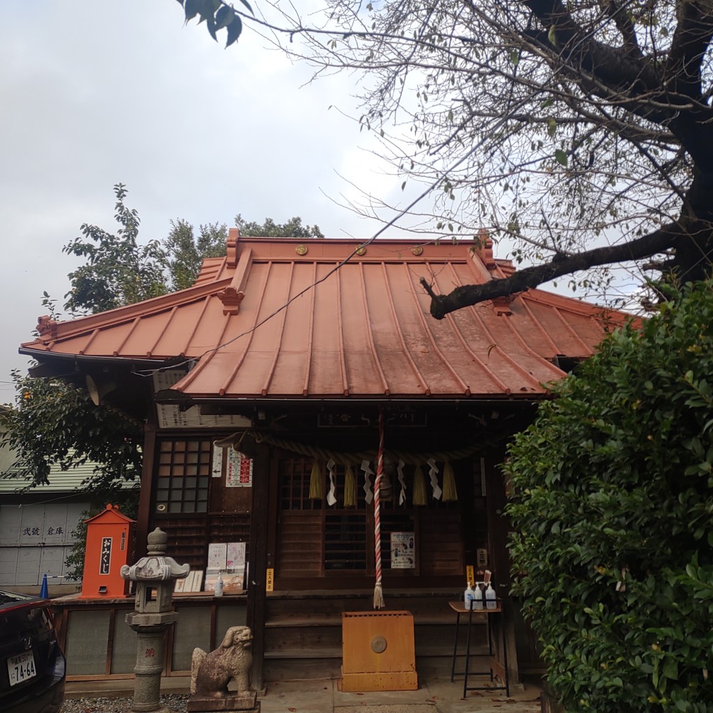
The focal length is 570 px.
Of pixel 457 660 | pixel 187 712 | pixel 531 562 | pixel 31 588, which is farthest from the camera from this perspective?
pixel 31 588

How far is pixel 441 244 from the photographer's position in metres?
11.0

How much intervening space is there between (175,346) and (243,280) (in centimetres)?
215

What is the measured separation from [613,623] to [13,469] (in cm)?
2055

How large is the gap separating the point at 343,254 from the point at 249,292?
83.3 inches

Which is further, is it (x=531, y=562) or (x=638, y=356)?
(x=531, y=562)

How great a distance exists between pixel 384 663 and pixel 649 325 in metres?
5.45

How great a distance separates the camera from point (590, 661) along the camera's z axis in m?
3.03

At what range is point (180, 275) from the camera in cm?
1894

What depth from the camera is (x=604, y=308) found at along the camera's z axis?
7.54m

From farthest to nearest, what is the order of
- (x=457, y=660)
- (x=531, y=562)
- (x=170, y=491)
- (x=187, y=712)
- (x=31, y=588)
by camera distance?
(x=31, y=588)
(x=170, y=491)
(x=457, y=660)
(x=187, y=712)
(x=531, y=562)

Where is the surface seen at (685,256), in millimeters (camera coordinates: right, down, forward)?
(3774, -1146, 6590)

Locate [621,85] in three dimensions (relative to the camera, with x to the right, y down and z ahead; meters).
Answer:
(2.87, -2.93, 6.22)

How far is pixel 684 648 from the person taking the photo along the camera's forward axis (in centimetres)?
248

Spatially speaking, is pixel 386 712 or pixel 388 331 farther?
pixel 388 331

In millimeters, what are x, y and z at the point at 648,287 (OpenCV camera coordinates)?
(2957, -694, 5816)

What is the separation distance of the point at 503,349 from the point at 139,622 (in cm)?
552

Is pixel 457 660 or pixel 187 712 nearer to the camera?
pixel 187 712

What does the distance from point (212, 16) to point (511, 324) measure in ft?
22.7

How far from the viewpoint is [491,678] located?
7.03m

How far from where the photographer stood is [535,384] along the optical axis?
676cm

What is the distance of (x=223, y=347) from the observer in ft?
24.7

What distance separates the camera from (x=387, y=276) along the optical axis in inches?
403
